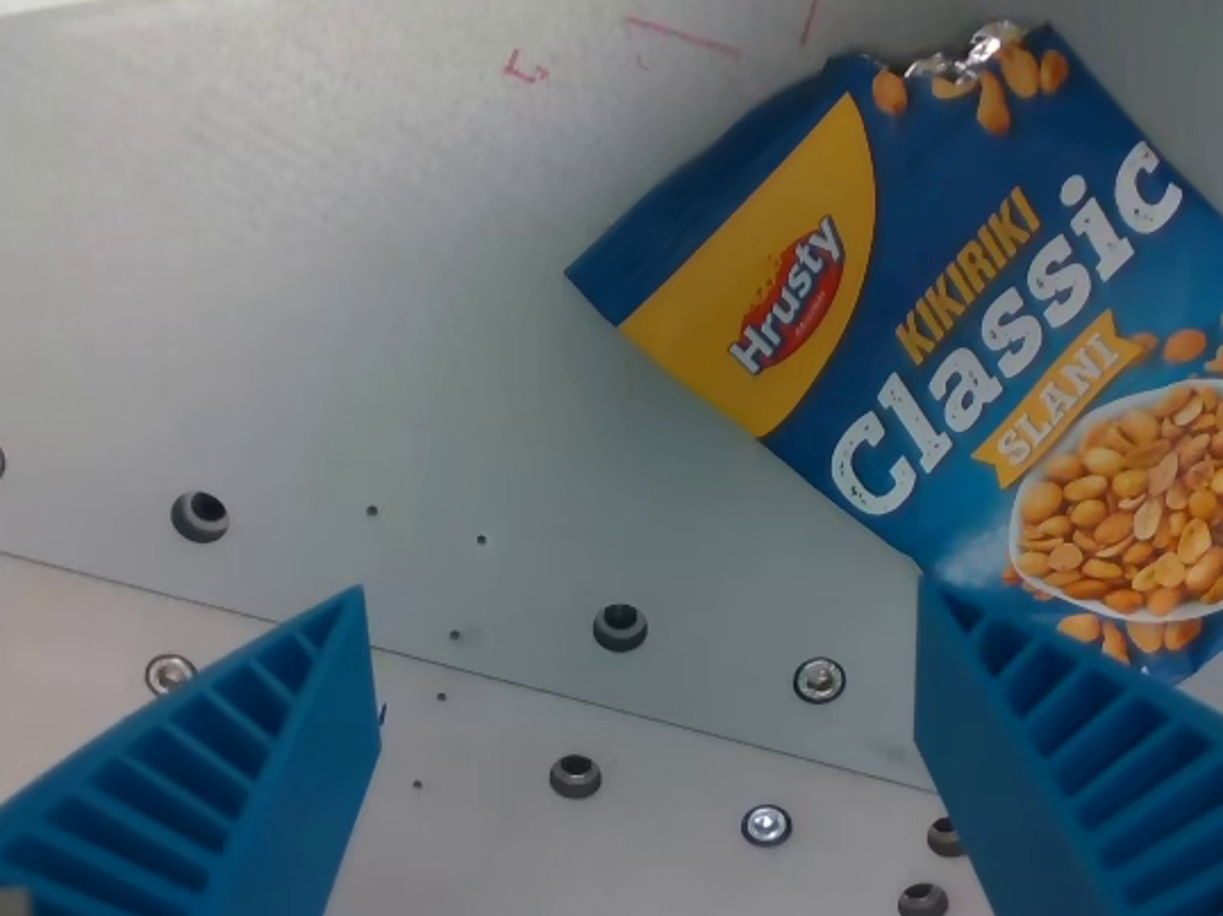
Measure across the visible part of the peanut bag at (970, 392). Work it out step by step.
Physical size: about 12.5 cm
Opposite edges: (843, 508), (1193, 190)
Size in pixels = sqrt((1193 - 843)^2 + (508 - 190)^2) = 473 px
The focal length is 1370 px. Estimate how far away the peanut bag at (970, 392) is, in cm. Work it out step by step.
Distance from the camera = focal length * physical size / size in pixels = 1370 * 12.5 / 473 = 36.2 cm
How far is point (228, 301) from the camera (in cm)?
41.4
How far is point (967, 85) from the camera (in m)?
0.35
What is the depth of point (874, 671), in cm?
45.9
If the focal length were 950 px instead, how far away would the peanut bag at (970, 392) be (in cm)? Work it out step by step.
Distance from the camera = focal length * physical size / size in pixels = 950 * 12.5 / 473 = 25.1 cm
